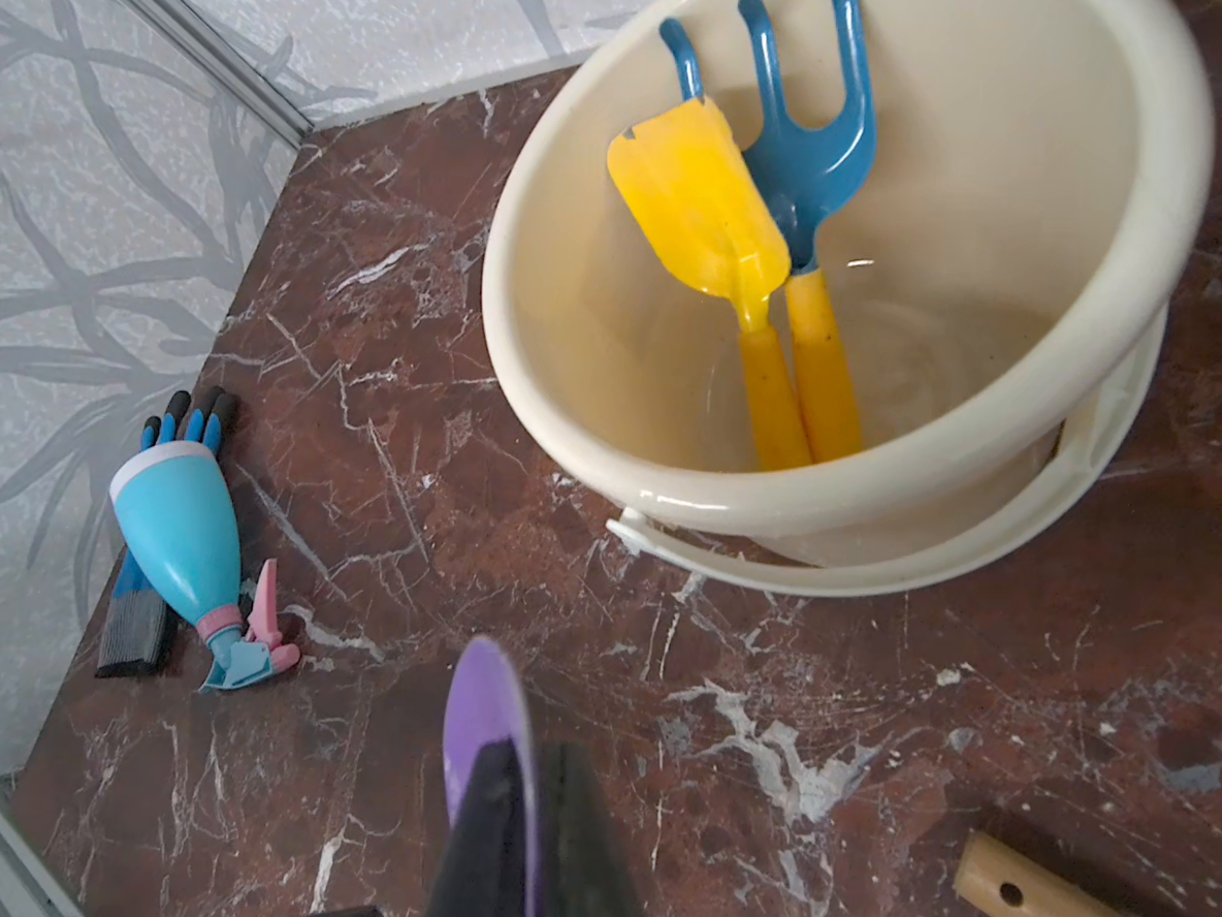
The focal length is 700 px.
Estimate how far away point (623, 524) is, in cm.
21.8
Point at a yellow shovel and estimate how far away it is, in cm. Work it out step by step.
Location: (683, 180)
Edge pixels: (653, 119), (798, 409)
Apparent size = √((798 - 653)² + (409 - 119)²) = 324 px
True size ≈ 13.6 cm
Distance from the camera = focal length × true size / apparent size = 700 × 13.6 / 324 = 29.4 cm
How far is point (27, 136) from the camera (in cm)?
67.0
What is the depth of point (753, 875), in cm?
30.6
